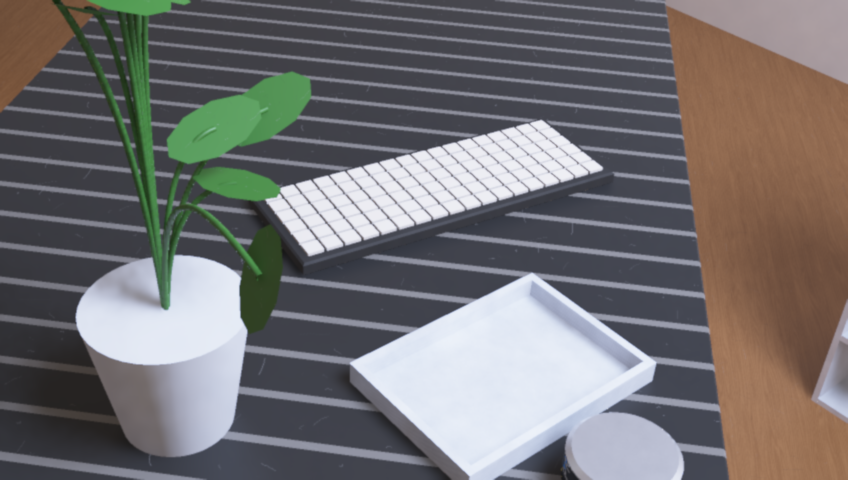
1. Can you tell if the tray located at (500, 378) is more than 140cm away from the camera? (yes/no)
no
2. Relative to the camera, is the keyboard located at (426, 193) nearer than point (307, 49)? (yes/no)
yes
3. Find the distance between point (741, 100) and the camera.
320cm
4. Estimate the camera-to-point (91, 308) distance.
74cm
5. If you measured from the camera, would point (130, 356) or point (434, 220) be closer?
point (130, 356)
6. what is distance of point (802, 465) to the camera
200cm
